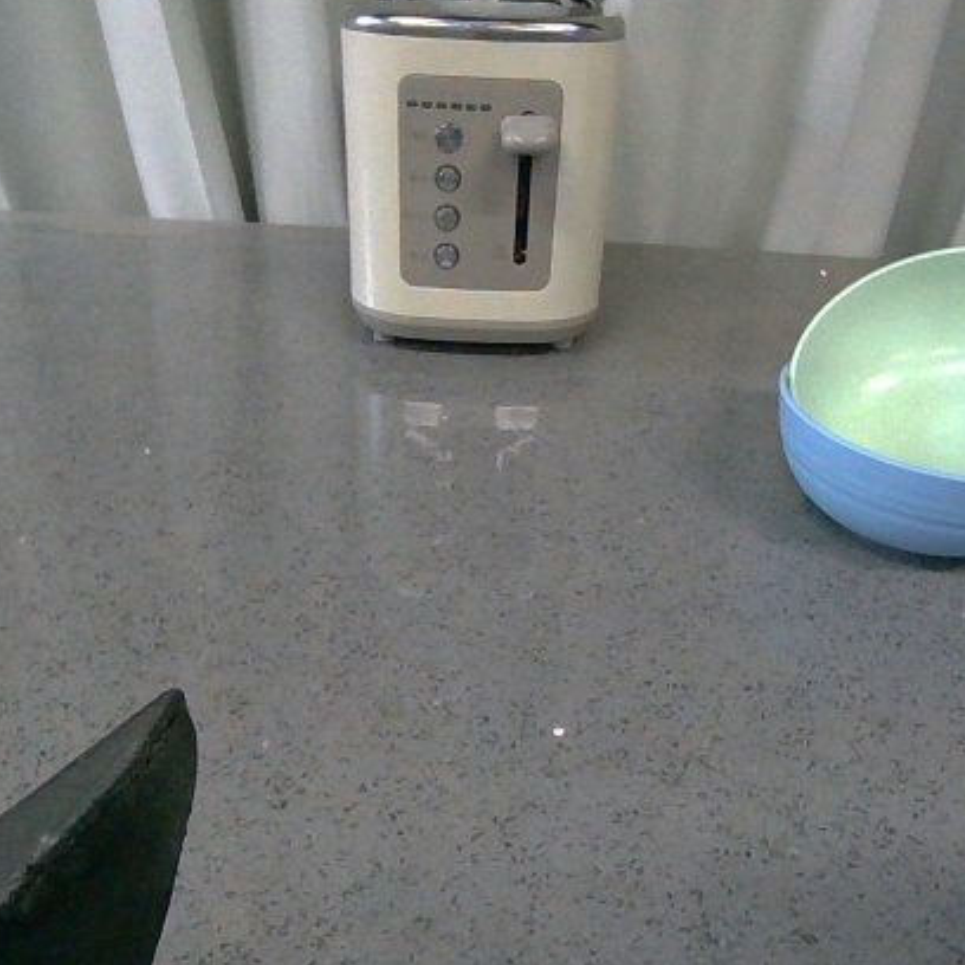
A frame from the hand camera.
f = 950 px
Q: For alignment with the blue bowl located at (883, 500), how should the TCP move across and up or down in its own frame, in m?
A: Right 0.152 m and down 0.113 m
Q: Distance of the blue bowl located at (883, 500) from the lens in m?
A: Roughly 0.385 m
